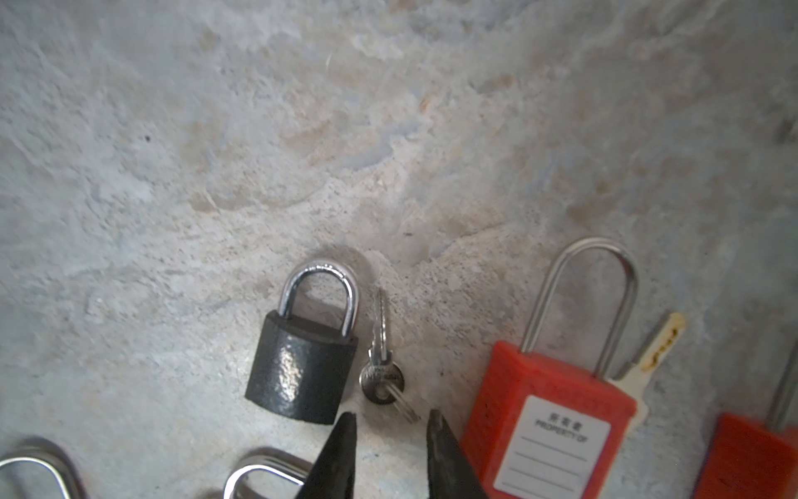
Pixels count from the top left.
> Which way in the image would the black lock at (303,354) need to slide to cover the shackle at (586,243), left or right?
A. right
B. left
A.
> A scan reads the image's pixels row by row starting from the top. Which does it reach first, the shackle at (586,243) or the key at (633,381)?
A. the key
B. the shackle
B.
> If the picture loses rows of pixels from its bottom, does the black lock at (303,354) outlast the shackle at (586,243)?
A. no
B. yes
A.
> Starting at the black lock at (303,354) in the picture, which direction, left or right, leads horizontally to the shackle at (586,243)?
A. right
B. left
A.
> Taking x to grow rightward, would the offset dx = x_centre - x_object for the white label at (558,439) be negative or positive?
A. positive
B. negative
B.
